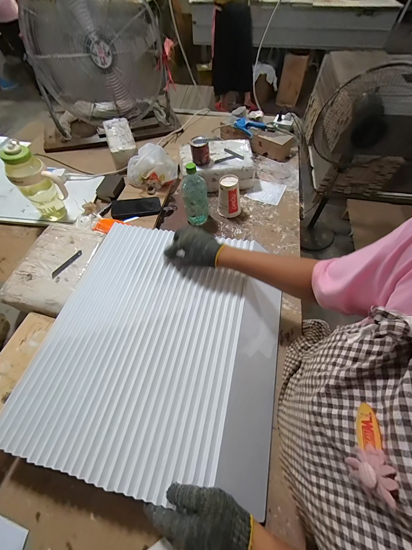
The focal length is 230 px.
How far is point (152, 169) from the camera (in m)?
0.81
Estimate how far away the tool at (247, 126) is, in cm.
97.5
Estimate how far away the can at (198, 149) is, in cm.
80.4
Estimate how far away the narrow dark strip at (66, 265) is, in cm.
62.3
